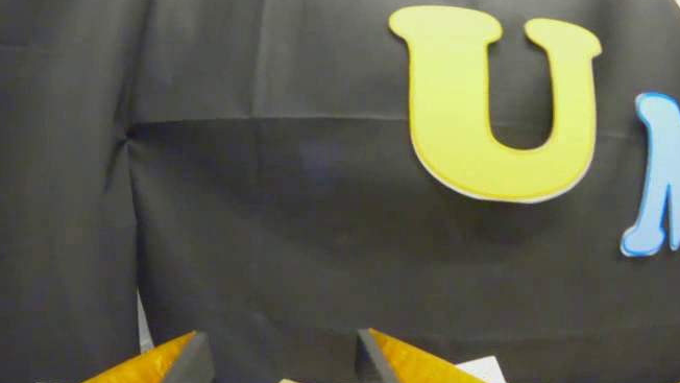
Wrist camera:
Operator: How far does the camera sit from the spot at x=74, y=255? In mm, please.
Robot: 372 mm
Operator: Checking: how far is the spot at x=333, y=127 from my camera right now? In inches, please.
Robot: 16.0 in
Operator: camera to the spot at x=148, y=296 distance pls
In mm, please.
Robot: 496 mm
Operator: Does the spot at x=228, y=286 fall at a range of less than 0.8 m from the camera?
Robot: yes
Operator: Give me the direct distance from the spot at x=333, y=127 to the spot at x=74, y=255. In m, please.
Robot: 0.433 m
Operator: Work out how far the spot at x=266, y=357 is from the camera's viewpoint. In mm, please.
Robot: 479 mm
